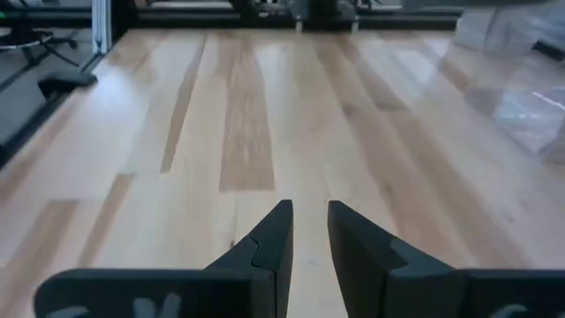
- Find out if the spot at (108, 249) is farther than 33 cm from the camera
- No.
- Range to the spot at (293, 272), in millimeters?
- 187 mm.
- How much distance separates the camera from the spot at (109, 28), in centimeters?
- 44.9 cm.
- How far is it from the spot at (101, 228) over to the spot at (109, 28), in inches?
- 15.0 in.
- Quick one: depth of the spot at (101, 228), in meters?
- 0.206 m.
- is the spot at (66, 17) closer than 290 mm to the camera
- No.
